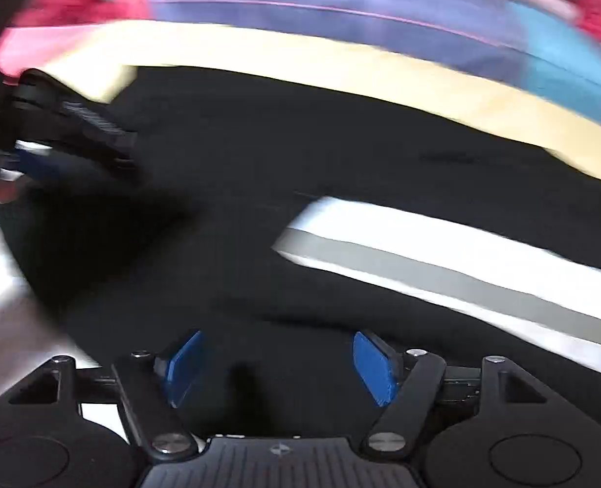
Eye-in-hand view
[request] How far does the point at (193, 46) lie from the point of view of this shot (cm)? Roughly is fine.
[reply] 42
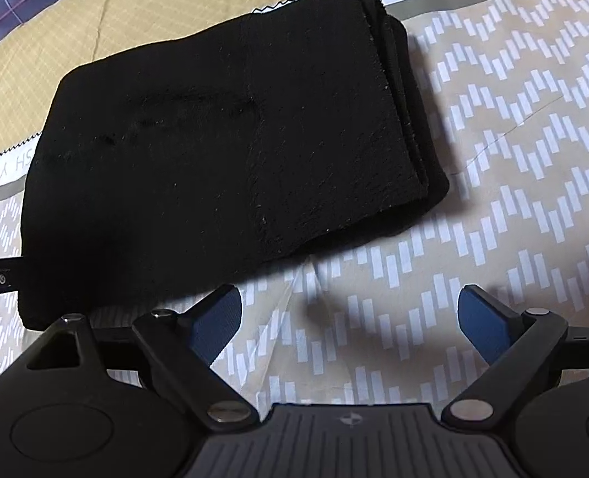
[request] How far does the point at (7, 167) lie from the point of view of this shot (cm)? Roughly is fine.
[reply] 36
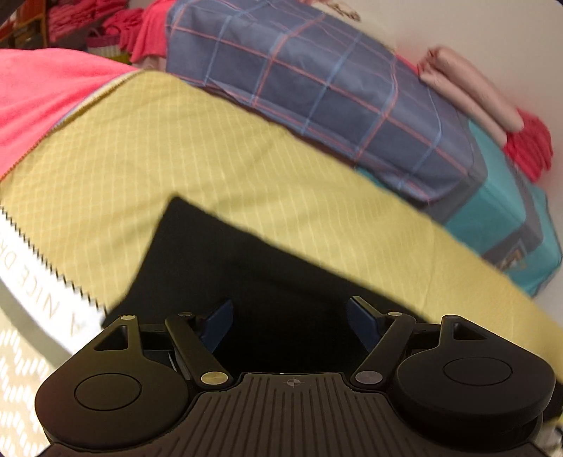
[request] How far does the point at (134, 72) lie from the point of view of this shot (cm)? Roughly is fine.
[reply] 25
